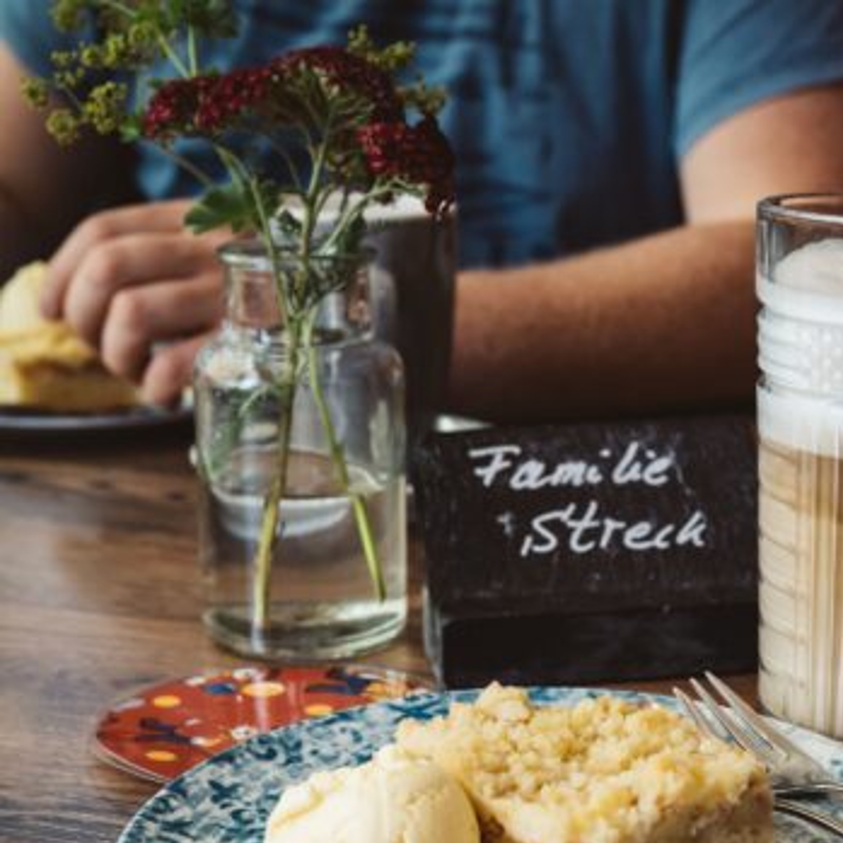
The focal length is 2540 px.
For the orange patterned coaster @ [230, 711] and the slice of crumb cake @ [600, 810], which is farther from the camera? Reply in plain English. Answer: Of the orange patterned coaster @ [230, 711] and the slice of crumb cake @ [600, 810], the one with the larger depth is the orange patterned coaster.
Range to the clear glass bottle @ [300, 469]? (Unit: cm) Round it. Reply in plain English. Answer: The depth at the clear glass bottle @ [300, 469] is 76cm.
Estimate depth: pixel [208, 421]. (Unit: cm) Round it. Reply in plain English. Answer: Along the camera's viewing axis, pixel [208, 421] is 76cm out.
